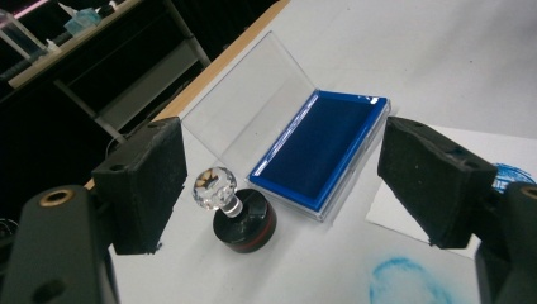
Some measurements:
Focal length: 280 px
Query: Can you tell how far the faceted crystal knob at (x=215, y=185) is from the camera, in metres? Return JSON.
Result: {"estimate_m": 0.202}
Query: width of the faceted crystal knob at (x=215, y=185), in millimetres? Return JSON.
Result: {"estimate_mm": 31}
